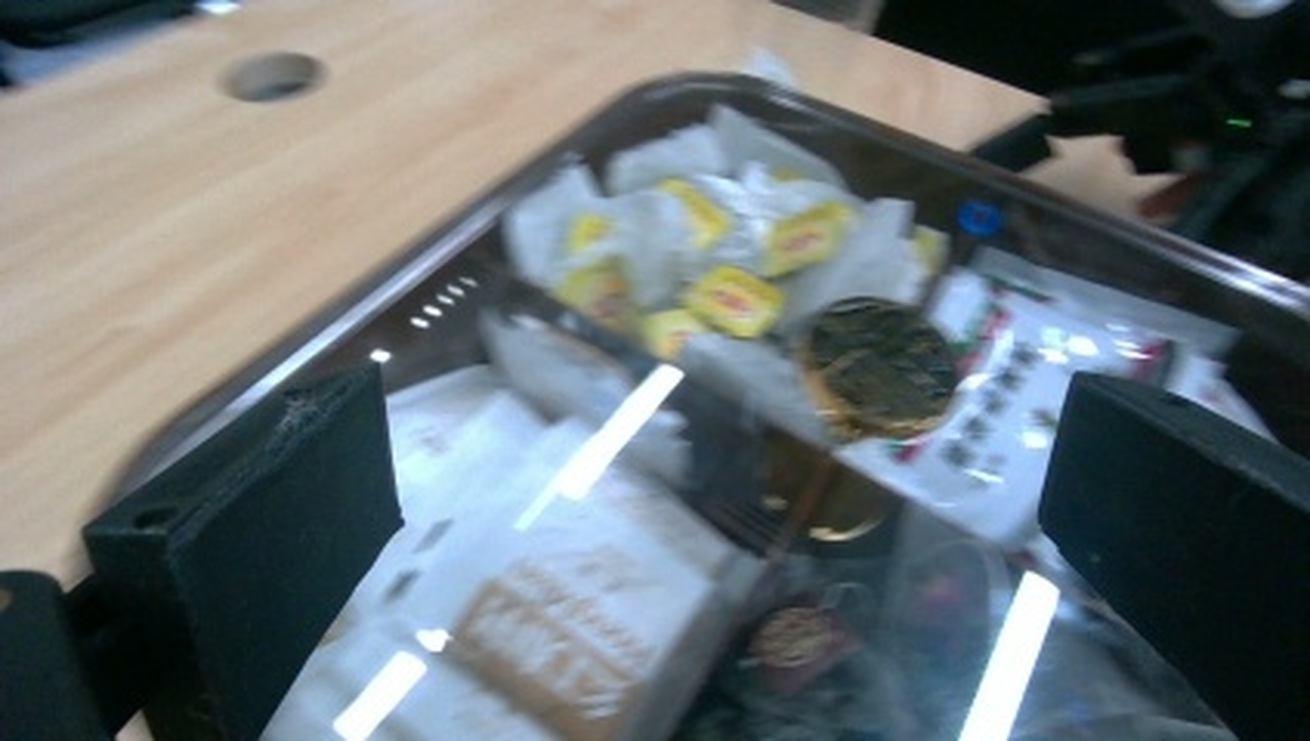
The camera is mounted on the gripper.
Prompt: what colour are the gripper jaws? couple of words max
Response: black

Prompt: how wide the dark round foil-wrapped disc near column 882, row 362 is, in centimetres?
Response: 3.2 centimeters

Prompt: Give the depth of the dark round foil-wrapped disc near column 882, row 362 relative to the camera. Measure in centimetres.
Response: 13.3 centimeters

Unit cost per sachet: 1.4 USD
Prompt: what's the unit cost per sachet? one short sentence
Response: The unit cost per sachet is 1.4 USD.

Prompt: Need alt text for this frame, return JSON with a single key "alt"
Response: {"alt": "Blurry view past two black gripper jaws of a lidded box of assorted packets on a wooden table"}

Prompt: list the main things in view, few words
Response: clear-lidded box, packets, yellow-tagged sachets, round dark disc, table, gripper jaws

